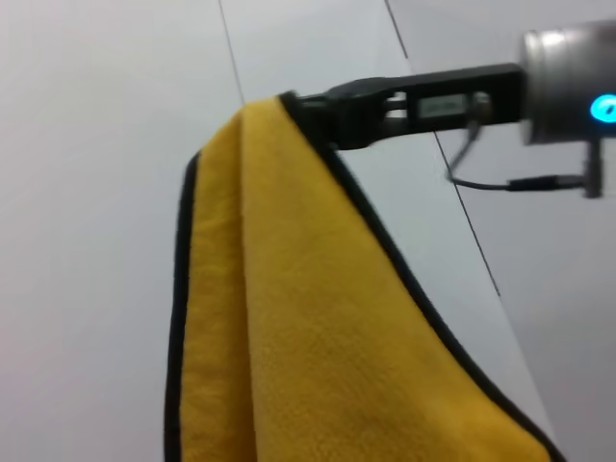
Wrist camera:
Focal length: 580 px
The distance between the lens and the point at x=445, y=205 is 30 in.
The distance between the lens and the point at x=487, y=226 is 31 in.
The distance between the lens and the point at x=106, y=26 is 22 in.
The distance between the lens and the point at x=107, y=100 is 21 in.
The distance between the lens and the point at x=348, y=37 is 31 in.
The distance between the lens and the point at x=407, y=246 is 27 in.
